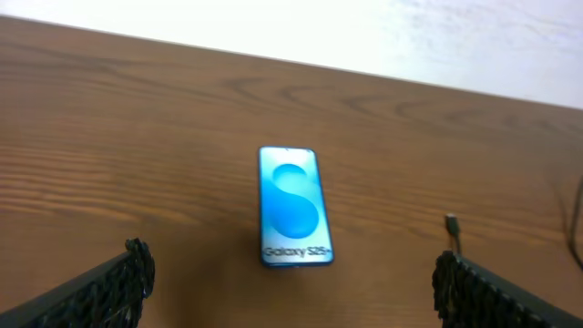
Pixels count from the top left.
Compared with pixel (525, 128), is pixel (434, 224) closer to the camera? Return a boolean. Answer: true
Give an estimate of the distance between pixel (96, 128) and pixel (105, 66). (Unit: cm) Answer: approx 13.4 centimeters
Of pixel (121, 43) and pixel (96, 128), which one is farther from the camera? Answer: That's pixel (121, 43).
Give me the range from the camera to pixel (105, 66). (Unit: cm) Answer: Roughly 43.6 centimeters from the viewpoint.
